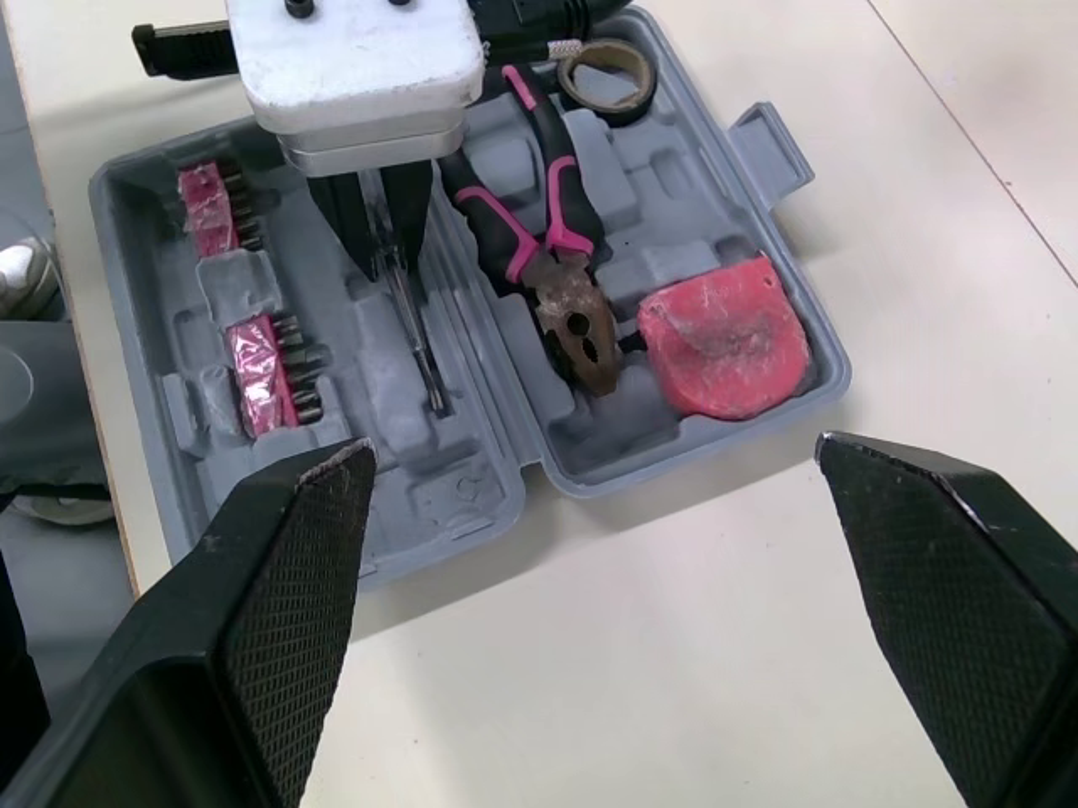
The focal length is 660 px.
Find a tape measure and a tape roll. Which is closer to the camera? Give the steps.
Tape measure: at (726, 337), depth ≈ 24.1 cm
Tape roll: at (610, 76), depth ≈ 29.3 cm
Depths: 24.1 < 29.3
Answer: tape measure
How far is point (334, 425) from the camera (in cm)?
23.9
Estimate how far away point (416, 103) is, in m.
0.14
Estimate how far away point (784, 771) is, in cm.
21.3
